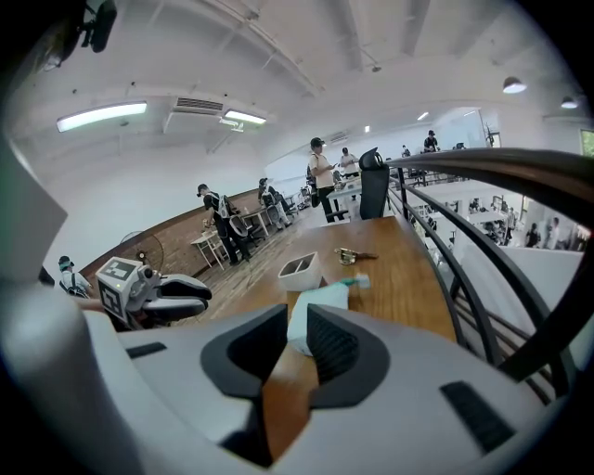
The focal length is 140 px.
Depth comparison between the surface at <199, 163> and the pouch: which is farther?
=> surface at <199, 163>
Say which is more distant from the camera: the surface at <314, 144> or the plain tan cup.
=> not in this picture
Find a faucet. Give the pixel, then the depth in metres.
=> faucet not found
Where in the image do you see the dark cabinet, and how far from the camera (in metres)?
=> no dark cabinet in this image
